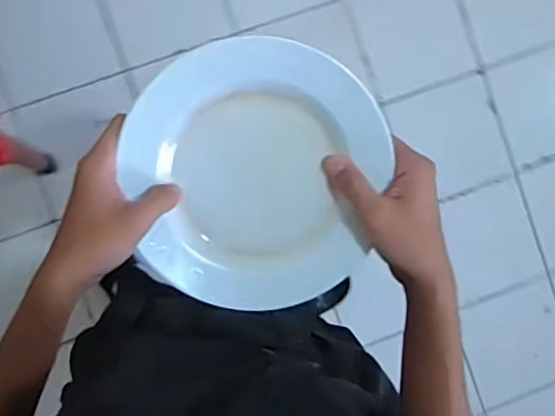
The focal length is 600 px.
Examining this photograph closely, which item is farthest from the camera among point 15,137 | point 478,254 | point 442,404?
point 478,254

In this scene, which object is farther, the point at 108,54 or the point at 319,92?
the point at 108,54

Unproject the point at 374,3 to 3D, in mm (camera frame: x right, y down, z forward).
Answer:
(258, -543, 1601)

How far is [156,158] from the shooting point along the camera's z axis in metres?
0.486

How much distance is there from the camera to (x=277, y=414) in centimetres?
36.9

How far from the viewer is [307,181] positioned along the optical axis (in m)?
0.507

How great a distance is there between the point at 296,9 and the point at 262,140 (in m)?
1.183

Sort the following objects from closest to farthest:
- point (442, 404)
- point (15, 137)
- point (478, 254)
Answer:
point (442, 404), point (15, 137), point (478, 254)

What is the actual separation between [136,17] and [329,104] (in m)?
1.180

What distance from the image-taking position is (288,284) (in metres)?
0.524

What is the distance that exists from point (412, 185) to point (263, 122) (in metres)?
0.131

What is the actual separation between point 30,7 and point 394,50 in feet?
3.128

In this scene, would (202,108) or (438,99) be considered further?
(438,99)

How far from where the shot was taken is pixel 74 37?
152.8 cm

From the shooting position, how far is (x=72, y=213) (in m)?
0.462

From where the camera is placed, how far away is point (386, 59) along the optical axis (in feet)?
5.384

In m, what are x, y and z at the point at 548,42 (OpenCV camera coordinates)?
(0.762, -0.466, 1.700)

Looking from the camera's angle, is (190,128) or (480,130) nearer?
(190,128)

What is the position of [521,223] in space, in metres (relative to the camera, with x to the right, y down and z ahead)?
(0.666, 0.043, 1.652)

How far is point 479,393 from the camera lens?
1.686 meters

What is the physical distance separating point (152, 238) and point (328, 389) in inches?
7.47

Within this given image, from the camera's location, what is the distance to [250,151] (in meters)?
0.503

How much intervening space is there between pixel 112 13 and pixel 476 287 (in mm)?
1210
